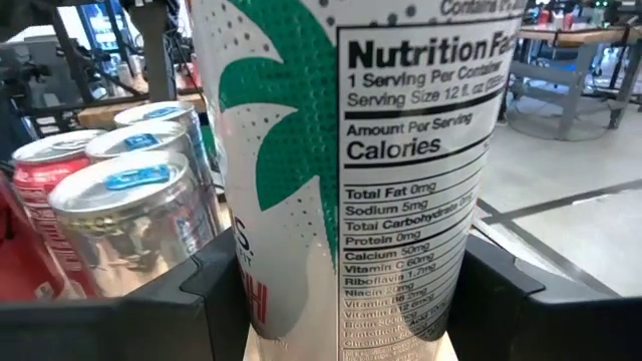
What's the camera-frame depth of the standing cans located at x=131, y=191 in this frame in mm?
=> 130
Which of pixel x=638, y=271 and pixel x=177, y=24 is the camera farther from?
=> pixel x=638, y=271
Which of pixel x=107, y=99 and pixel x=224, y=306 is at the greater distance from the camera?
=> pixel x=107, y=99
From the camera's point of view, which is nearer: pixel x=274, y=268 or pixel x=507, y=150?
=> pixel x=274, y=268
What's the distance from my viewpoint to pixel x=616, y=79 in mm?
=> 2787
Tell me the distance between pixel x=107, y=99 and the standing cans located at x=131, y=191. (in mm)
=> 1691
